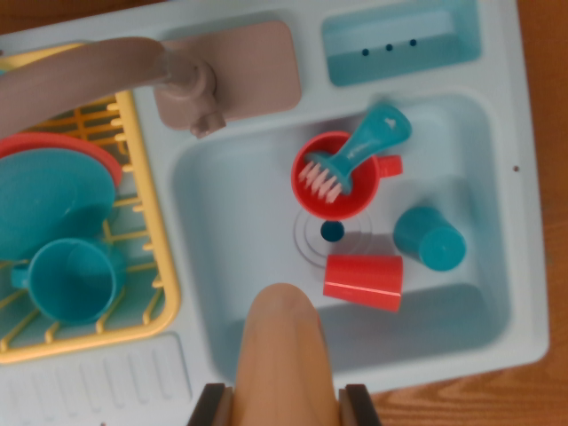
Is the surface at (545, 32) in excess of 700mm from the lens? No
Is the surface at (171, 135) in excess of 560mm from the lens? No
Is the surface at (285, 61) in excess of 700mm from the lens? No
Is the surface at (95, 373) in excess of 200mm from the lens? Yes
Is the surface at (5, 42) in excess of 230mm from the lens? Yes
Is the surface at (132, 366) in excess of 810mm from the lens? No
